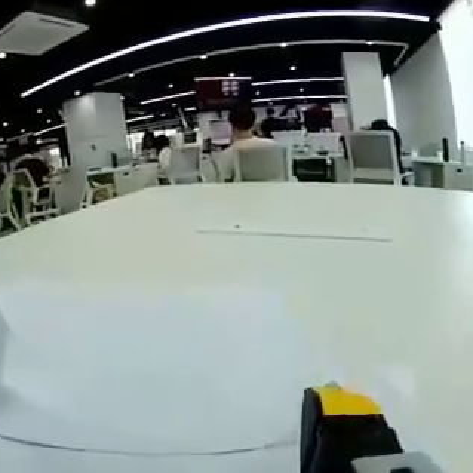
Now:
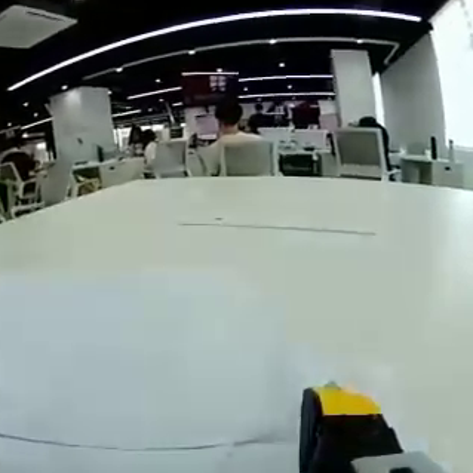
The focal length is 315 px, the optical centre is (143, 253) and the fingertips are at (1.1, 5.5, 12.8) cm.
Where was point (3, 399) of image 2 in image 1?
[25, 405]
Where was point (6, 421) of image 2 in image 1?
[22, 427]
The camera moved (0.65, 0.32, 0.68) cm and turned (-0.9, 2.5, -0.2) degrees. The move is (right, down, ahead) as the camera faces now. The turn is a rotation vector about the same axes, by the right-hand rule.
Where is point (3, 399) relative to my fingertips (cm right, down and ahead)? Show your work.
In image 1: (25, 405)
Lens distortion: too large to triangulate
Estimated depth ≈ 15.5 cm
Right of the camera ≈ -8.1 cm
Down from the camera ≈ 8.5 cm
From the fingertips = (right, down, depth) − fingertips = (-8.1, 8.5, 15.5) − (1.1, 5.5, 12.8) = (-9.2, 3.0, 2.7) cm
Between the fingers? no
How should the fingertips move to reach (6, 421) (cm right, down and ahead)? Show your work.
In image 1: (22, 427)
Lens distortion: too large to triangulate
Estimated depth ≈ 13.8 cm
Right of the camera ≈ -7.3 cm
Down from the camera ≈ 8.9 cm
From the fingertips = (right, down, depth) − fingertips = (-7.3, 8.9, 13.8) − (1.1, 5.5, 12.8) = (-8.4, 3.4, 1.0) cm
Between the fingers? no
